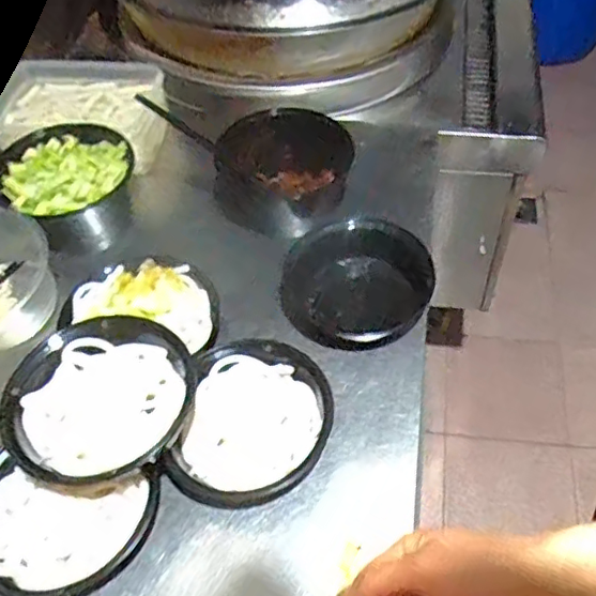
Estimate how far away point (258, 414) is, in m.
0.614
